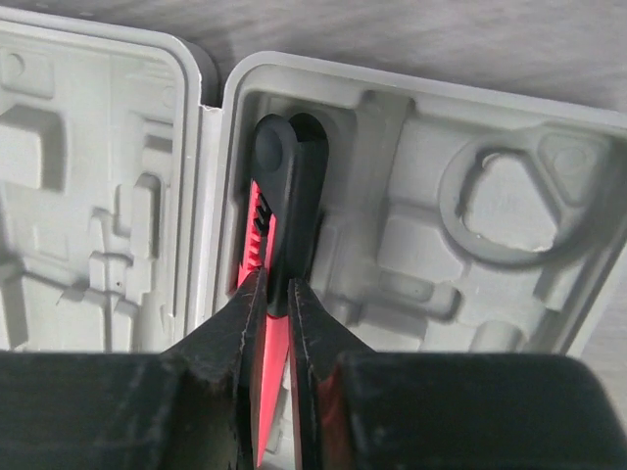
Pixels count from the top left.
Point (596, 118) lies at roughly 12.2 centimeters from the camera.
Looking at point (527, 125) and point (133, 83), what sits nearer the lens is point (527, 125).
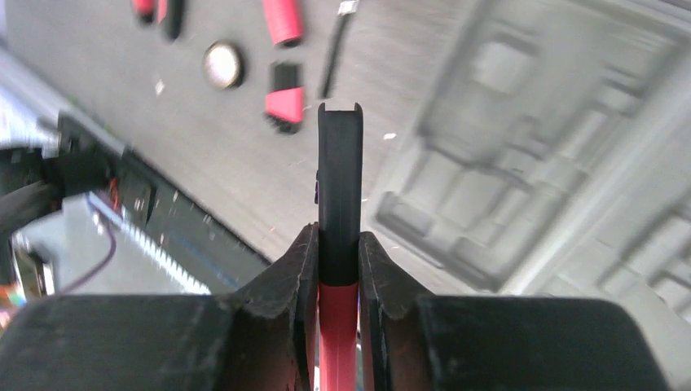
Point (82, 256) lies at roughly 59.1 centimeters from the camera.
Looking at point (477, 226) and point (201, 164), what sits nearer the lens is point (477, 226).
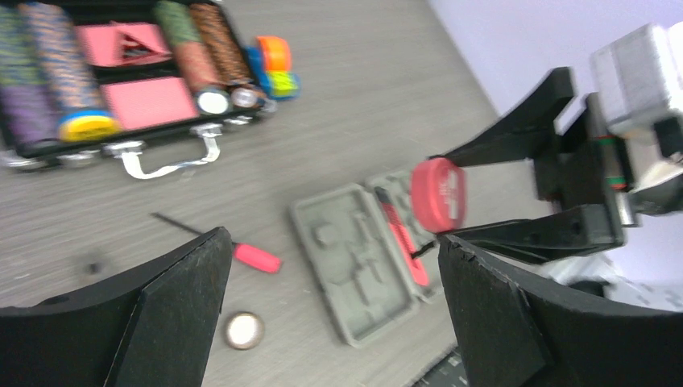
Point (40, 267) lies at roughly 34.5 centimeters from the camera.
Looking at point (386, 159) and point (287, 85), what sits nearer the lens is point (287, 85).
